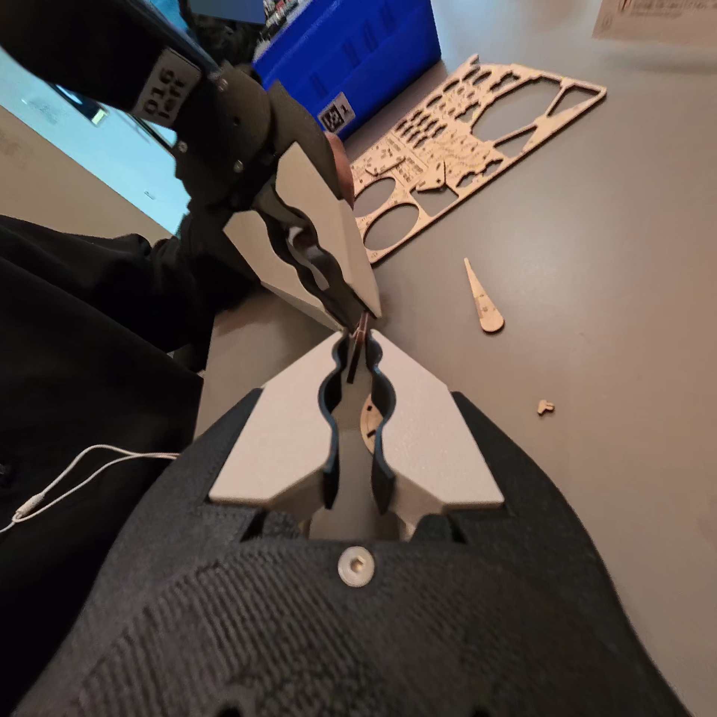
Of the two, the surface at column 415, row 509 and the surface at column 694, row 608, which one is farther back?
The surface at column 694, row 608 sits farther back.
How far away from the viewer does the surface at column 102, row 172 sit, in millimetres?
The surface at column 102, row 172 sits about 3197 mm away.
Now determine: the surface at column 546, row 67 or the surface at column 461, row 455, which is farther from the camera?
Probably the surface at column 546, row 67.
